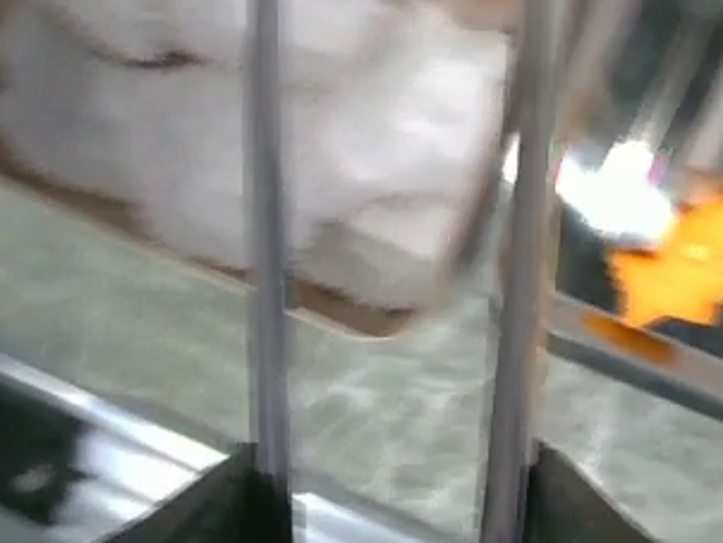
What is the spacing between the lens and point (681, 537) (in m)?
0.389

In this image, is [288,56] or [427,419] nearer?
[288,56]

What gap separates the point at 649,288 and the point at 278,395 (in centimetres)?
16.6

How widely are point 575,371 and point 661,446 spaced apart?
4.8cm

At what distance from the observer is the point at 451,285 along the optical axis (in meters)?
0.377

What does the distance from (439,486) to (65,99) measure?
0.725 ft

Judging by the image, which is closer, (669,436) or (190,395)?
(669,436)

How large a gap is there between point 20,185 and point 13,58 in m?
0.047

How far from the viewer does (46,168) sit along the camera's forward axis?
368 millimetres

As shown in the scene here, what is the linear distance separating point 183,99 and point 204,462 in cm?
18.0

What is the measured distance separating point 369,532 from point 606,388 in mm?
134

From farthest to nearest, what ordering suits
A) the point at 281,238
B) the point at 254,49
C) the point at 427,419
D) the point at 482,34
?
the point at 427,419
the point at 281,238
the point at 254,49
the point at 482,34

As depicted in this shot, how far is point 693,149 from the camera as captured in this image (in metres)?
0.333

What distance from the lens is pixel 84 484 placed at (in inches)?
18.49

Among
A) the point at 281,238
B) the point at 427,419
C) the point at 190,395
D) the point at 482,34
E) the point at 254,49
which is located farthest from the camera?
the point at 190,395

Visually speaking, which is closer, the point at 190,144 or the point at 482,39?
the point at 482,39

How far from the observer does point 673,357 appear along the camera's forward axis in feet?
1.173

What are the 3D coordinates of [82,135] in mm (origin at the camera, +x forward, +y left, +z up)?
(371, 105, 51)

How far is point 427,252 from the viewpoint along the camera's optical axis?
0.350m

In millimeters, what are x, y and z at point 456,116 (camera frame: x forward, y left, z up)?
(327, -33, 53)

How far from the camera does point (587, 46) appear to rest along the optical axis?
329 millimetres

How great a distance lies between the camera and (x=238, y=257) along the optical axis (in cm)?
35.4

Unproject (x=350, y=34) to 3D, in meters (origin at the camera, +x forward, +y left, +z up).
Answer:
(0.329, 0.003, 0.080)
